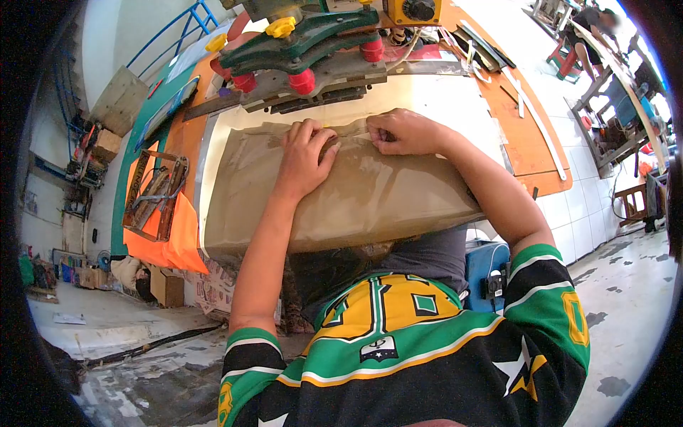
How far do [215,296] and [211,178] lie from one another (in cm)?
84.4

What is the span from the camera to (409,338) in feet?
0.804

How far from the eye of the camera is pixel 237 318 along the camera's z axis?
307 millimetres

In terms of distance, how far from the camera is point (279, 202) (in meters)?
0.357

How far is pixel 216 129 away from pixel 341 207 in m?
0.411

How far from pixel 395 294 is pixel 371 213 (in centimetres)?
15.4

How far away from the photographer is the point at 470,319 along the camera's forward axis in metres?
0.244

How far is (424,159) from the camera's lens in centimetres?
39.2

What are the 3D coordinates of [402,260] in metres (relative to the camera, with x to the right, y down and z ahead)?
(0.122, 0.122, 0.489)

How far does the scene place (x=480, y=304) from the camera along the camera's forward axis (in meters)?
0.585

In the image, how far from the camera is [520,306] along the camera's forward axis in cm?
20.3

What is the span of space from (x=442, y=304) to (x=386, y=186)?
246 mm

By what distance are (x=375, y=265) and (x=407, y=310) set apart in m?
0.166

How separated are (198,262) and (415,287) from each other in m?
0.511

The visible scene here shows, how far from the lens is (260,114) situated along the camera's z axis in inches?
18.52

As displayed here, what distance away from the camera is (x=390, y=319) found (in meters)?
0.314

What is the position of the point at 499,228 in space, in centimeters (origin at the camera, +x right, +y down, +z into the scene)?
(26.4, 3.6, 31.8)

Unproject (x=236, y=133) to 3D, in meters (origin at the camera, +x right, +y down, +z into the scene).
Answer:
(-0.278, -0.182, 0.464)
